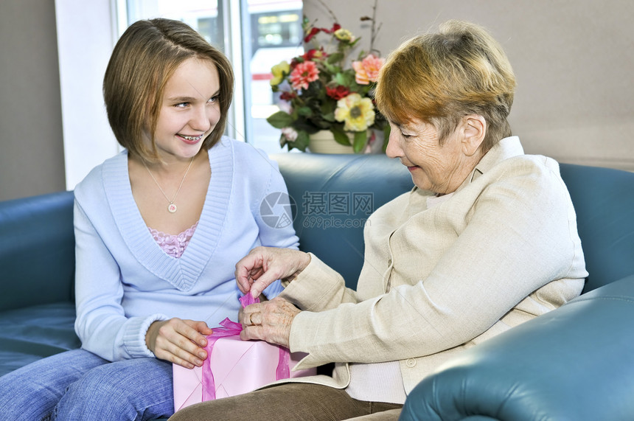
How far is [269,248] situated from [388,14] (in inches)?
43.9

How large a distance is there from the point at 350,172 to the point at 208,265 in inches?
19.5

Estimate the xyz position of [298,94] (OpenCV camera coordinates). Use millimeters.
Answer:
(-63, -388, 2027)

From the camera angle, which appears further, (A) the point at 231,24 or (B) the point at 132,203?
(A) the point at 231,24

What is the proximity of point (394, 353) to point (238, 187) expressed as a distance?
677mm

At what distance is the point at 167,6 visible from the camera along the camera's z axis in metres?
3.31

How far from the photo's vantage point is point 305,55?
2008 millimetres

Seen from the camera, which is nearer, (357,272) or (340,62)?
(357,272)

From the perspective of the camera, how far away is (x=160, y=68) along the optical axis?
1.39 metres

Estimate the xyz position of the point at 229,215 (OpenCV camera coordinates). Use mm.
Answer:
(-214, 13, 1491)

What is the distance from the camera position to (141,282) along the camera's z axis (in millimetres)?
1463

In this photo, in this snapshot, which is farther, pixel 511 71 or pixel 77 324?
pixel 77 324

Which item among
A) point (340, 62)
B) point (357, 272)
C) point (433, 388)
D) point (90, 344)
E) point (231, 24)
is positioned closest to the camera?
point (433, 388)

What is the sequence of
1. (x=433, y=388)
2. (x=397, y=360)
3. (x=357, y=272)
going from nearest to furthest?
1. (x=433, y=388)
2. (x=397, y=360)
3. (x=357, y=272)

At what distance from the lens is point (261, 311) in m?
1.18

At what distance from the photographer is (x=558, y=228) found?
97 cm

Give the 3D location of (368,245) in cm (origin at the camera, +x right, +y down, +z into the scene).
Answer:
(11, 8, 132)

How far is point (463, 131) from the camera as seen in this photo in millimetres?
1126

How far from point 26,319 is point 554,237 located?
1.51 metres

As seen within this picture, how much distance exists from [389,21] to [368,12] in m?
0.09

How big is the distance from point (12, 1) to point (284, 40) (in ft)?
5.61

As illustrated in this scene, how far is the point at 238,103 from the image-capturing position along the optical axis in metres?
2.87

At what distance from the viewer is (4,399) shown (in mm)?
1179
